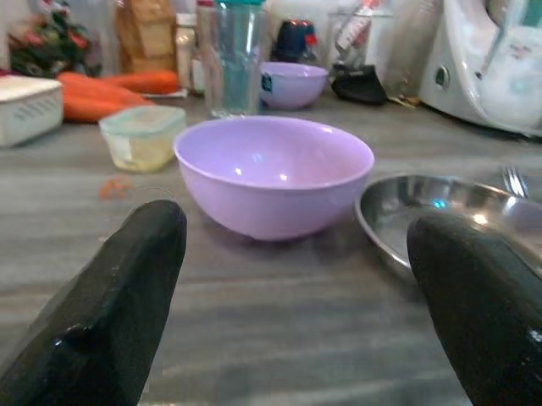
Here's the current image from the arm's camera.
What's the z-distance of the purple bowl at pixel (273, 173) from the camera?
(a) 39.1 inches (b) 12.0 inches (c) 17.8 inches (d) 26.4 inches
b
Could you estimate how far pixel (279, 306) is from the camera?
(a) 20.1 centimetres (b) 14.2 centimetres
a
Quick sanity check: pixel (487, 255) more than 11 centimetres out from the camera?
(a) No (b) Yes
a
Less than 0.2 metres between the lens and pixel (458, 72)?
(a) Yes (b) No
b
